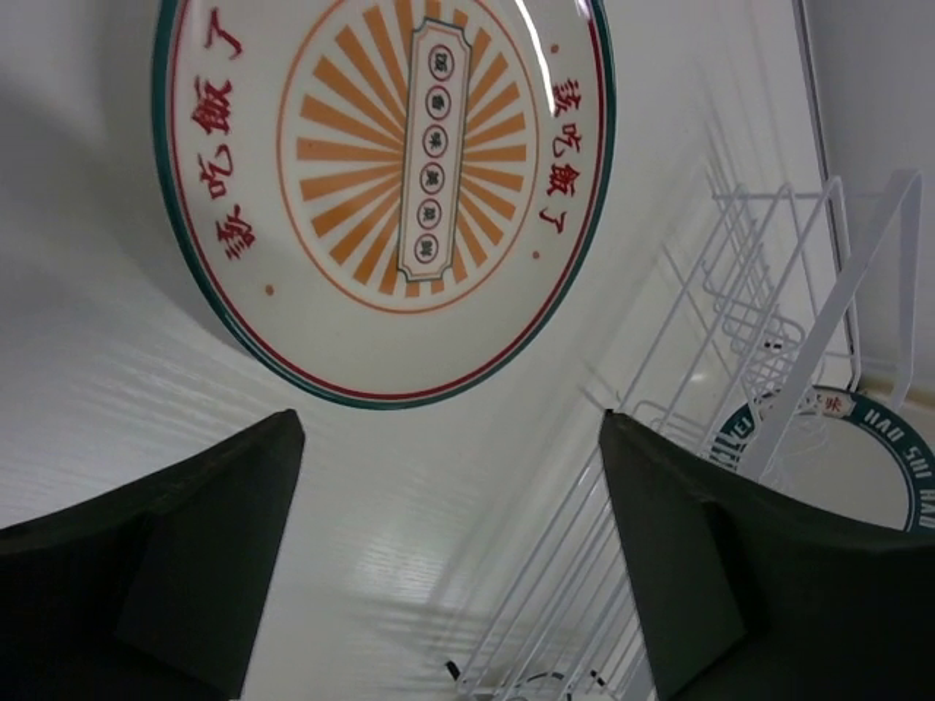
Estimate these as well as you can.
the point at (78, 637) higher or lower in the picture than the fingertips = lower
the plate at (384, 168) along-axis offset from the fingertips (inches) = 4.2
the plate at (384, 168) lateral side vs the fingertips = left
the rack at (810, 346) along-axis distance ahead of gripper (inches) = 4.1
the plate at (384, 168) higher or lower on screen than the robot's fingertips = higher
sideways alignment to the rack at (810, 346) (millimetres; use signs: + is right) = 179
